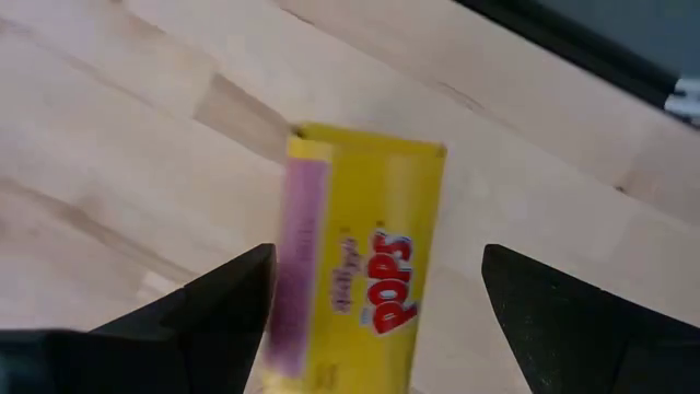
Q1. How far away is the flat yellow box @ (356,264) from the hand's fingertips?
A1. 2.6 centimetres

